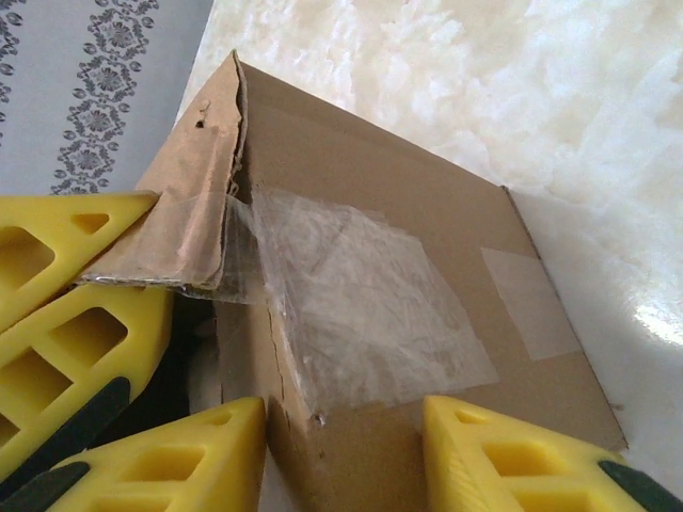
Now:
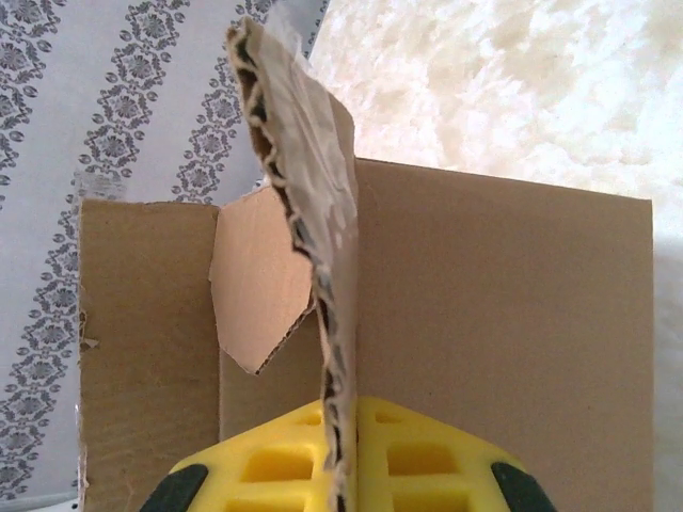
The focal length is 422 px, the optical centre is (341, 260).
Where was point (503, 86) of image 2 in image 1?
[435, 26]
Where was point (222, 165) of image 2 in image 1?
[139, 64]
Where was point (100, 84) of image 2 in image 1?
out of view
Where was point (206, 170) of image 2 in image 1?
[117, 69]
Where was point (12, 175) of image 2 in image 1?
out of view
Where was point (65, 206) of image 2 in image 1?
out of view
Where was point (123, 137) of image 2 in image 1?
out of view
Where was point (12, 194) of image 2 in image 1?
out of view
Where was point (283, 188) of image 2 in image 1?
moved
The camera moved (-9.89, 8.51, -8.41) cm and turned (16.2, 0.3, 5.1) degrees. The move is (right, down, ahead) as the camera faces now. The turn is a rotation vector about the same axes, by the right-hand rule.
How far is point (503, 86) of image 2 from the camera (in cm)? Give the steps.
Same point in image 1: (435, 26)
Lens distortion: small
Corrected for the turn = (435, 26) rotated by (-16.2, -0.3, -5.1) degrees = (409, 158)
Parallax in x = 409 - 503 = -94 px
Pixels from centre = 409 - 341 = 68 px
Depth = (focal length * move right - pixels from centre * move ahead) / parallax = (422 * (-9.89) - 68 * (-8.41)) / (-94) = (-4173.58 - (-571.88)) / (-94) = -3601.7 / (-94) = 38.3 cm
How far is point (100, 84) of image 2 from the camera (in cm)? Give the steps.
Same point in image 1: out of view, so can't triangulate
Estimated depth ~ 57.3 cm
